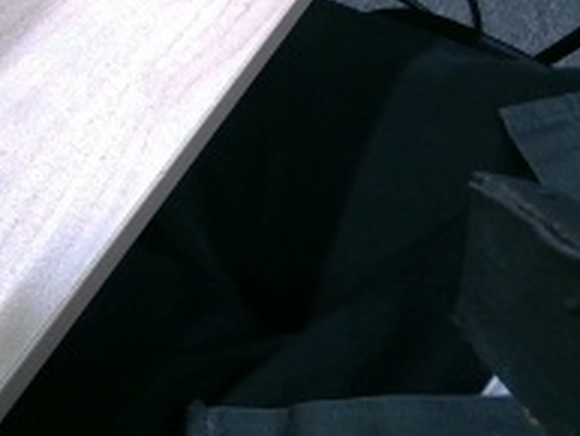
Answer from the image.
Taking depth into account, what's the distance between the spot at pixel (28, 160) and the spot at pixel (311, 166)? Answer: Going straight from the spot at pixel (28, 160) to the spot at pixel (311, 166) covers 16.7cm.
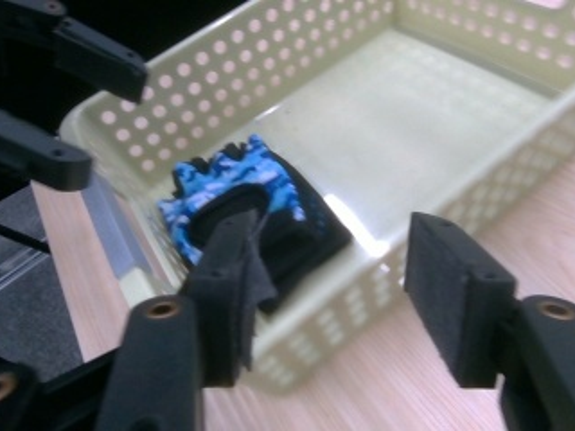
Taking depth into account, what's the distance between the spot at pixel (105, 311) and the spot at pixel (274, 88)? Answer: Going straight from the spot at pixel (105, 311) to the spot at pixel (274, 88) covers 20.7cm.
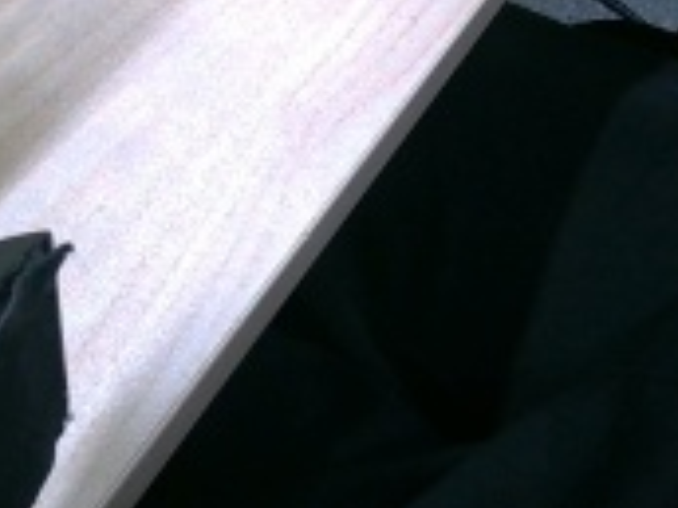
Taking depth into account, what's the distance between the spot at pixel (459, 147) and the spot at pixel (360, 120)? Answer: Going straight from the spot at pixel (459, 147) to the spot at pixel (360, 120) covers 14.7cm.
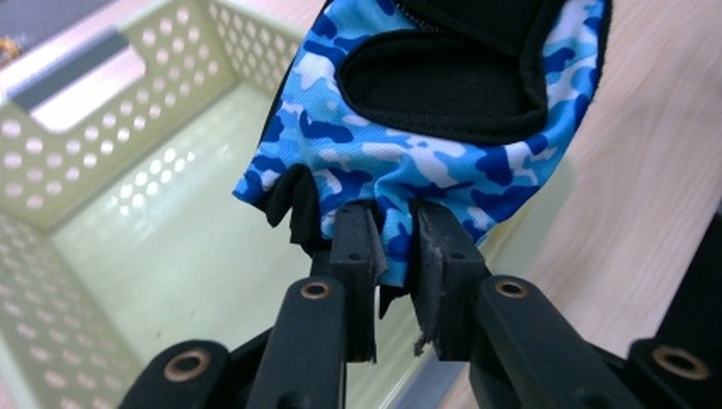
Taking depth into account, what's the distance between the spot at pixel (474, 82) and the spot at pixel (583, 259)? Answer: Going straight from the spot at pixel (474, 82) to the spot at pixel (583, 259) covers 17.3cm.
